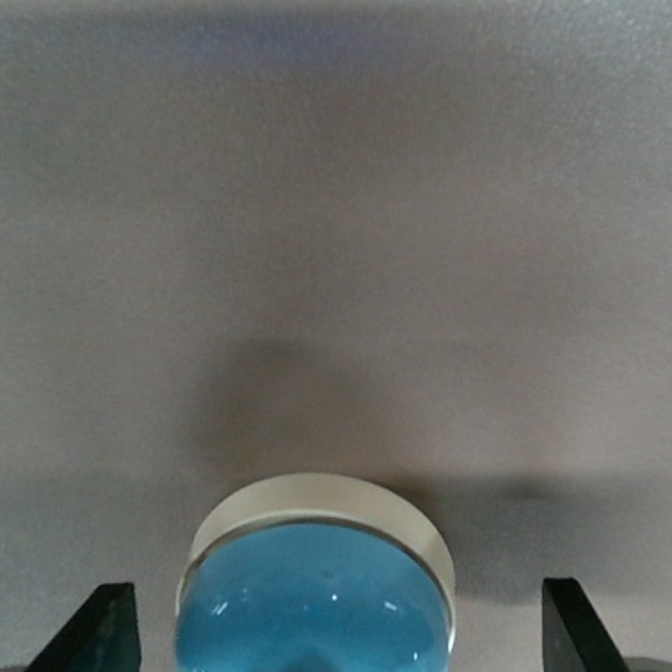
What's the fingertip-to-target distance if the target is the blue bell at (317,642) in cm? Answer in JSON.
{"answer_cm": 3.7}

